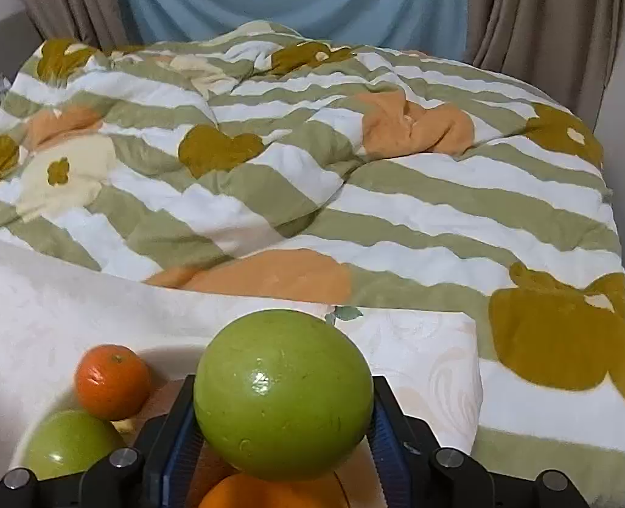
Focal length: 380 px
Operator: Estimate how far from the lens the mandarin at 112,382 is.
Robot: 13.9 centimeters
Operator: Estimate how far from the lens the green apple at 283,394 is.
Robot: 8.7 centimeters
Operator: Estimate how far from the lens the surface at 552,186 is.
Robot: 53.3 centimeters
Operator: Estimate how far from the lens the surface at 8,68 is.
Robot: 103.2 centimeters
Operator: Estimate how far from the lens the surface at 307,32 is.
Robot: 119.7 centimeters
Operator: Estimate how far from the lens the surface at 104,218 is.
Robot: 55.0 centimeters
